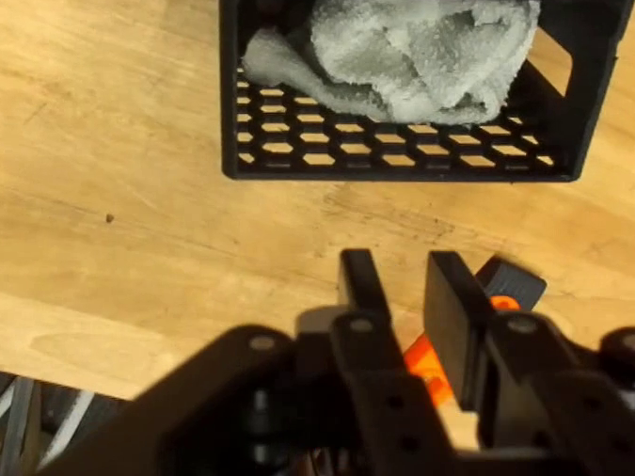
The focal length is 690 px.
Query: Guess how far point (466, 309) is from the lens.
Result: roughly 145 mm
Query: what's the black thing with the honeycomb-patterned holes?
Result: a plastic basket
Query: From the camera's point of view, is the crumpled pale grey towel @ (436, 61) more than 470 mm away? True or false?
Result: false
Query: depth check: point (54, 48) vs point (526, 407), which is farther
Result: point (54, 48)
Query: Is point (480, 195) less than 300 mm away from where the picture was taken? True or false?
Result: false
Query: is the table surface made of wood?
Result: yes, it looks like wood
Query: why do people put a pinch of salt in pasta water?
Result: to season the pasta
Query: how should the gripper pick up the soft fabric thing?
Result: pinch a raised fold and lift
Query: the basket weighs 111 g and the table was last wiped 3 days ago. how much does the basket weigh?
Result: the basket weighs 111 g.
